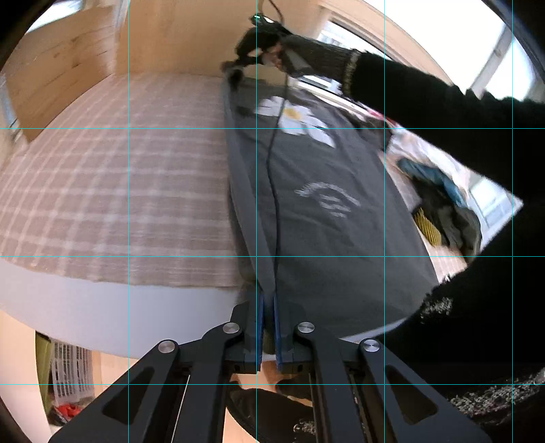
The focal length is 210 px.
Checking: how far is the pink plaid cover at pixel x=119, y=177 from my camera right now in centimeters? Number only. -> 21.3
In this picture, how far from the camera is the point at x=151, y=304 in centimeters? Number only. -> 16.3
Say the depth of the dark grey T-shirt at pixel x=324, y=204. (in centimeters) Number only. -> 28.3
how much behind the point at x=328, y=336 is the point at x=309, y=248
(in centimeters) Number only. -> 16.8
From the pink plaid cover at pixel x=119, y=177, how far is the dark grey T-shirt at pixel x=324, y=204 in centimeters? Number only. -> 28.0
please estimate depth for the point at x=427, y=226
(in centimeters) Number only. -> 35.0
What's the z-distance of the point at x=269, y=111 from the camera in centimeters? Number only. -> 39.2
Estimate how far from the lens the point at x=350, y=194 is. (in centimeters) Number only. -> 32.1
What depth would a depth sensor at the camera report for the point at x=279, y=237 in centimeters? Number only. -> 23.8
